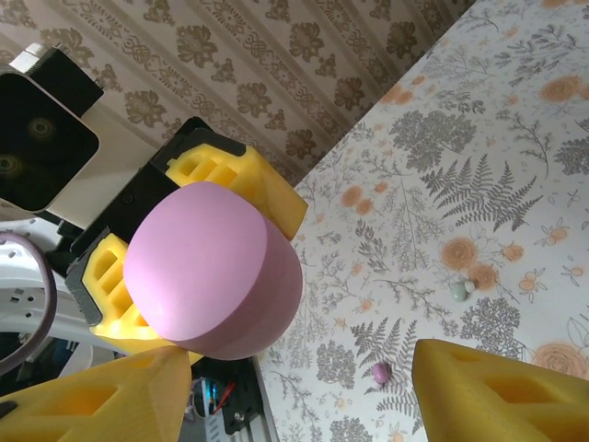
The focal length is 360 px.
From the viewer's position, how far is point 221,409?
1.788 feet

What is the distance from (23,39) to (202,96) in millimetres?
269

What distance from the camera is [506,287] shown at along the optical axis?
36.4cm

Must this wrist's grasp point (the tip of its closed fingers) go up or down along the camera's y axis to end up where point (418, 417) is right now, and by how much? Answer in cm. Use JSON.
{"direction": "down", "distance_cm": 16.3}

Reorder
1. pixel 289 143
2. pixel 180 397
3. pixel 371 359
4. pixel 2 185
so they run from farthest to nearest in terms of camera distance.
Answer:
1. pixel 289 143
2. pixel 371 359
3. pixel 2 185
4. pixel 180 397

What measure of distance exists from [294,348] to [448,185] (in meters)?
0.31

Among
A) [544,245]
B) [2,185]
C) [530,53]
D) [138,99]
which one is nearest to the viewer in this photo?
[2,185]

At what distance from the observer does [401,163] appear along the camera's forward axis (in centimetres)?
55.4

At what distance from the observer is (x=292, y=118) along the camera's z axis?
724 mm

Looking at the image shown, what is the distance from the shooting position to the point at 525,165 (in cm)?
41.6

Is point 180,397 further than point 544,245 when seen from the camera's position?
No

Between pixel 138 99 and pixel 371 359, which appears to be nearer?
pixel 371 359

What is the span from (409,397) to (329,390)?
10.6 centimetres

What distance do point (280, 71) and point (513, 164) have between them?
0.43 meters

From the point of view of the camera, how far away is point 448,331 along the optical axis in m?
0.38

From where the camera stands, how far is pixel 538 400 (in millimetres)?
68

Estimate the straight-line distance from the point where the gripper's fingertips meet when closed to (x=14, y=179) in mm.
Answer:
150

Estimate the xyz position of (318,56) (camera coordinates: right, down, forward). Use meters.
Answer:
(0.041, -0.309, 0.673)

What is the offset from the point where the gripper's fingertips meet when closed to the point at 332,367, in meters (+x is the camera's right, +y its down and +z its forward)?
(0.044, 0.151, 0.361)

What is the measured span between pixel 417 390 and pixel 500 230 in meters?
0.36

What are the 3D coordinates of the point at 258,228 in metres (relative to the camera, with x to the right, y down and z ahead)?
(-0.010, 0.002, 0.089)

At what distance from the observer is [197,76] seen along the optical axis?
0.63 m

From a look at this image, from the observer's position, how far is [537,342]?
32.3 cm

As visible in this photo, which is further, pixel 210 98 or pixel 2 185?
pixel 210 98

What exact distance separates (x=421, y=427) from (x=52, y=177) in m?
0.38

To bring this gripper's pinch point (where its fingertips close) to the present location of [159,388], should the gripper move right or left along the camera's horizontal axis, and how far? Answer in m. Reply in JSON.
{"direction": "left", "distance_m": 0.030}

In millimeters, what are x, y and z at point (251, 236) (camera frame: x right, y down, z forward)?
(-11, 4, 89)
